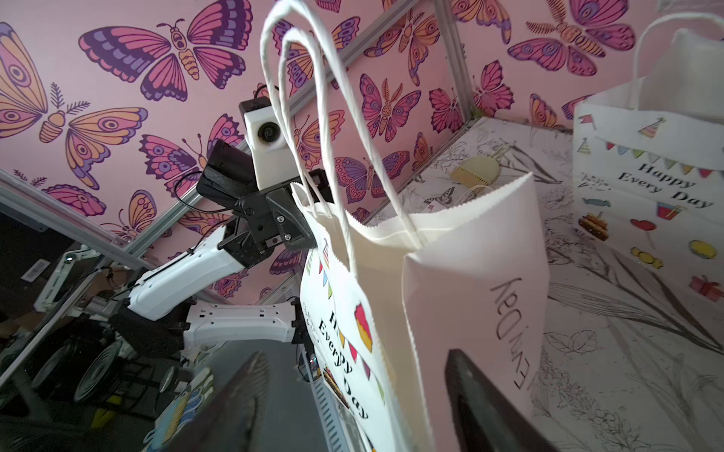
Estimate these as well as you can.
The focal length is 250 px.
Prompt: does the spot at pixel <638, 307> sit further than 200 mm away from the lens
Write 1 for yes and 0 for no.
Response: 1

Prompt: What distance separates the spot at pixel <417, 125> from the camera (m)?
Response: ~0.841 m

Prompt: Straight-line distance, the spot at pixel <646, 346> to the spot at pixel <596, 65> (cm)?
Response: ~49.5 cm

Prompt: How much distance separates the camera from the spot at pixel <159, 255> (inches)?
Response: ~26.5 in

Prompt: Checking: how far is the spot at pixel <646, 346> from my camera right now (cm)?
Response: ~36.1 cm

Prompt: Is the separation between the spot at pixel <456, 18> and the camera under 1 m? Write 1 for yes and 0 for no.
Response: 1

